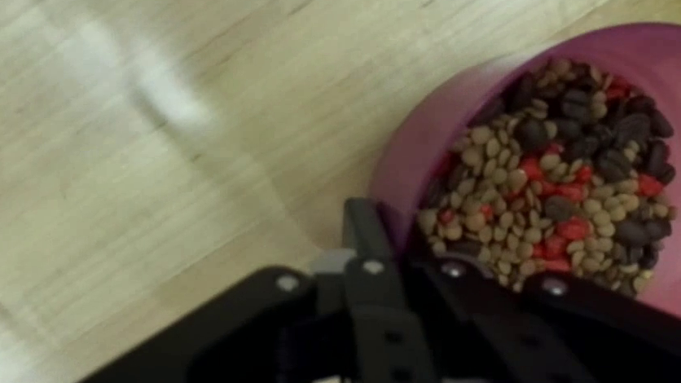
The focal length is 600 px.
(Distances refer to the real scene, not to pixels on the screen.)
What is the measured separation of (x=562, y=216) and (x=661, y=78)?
0.048 metres

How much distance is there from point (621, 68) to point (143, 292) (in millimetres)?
167

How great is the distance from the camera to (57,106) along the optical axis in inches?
7.09

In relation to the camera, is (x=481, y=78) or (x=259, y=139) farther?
(x=259, y=139)

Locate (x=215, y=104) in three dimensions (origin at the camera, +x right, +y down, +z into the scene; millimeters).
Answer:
(-40, -28, 188)

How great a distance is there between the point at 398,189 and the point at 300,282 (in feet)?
0.163

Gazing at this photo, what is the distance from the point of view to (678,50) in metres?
0.169

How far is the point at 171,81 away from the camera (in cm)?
18.4

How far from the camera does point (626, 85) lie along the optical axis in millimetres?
190

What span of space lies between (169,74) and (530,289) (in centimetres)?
12.2

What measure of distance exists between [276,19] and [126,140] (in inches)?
2.43

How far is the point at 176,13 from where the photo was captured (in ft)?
0.585

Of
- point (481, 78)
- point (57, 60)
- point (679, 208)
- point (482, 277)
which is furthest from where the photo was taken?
point (679, 208)

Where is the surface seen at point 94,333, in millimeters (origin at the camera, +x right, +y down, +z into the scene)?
(-86, 50, 204)

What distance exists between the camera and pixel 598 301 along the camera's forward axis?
12.1cm

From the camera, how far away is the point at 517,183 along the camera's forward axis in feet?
0.617

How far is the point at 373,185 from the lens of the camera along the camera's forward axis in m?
0.180

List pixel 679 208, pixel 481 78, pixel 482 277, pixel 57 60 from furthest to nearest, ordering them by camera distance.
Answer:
1. pixel 679 208
2. pixel 57 60
3. pixel 481 78
4. pixel 482 277

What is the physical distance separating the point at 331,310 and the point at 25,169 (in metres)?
0.122

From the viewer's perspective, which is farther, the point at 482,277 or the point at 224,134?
the point at 224,134

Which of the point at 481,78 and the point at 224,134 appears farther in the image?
the point at 224,134

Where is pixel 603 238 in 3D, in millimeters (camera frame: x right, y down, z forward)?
(80, 14, 196)

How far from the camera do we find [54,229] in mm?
191
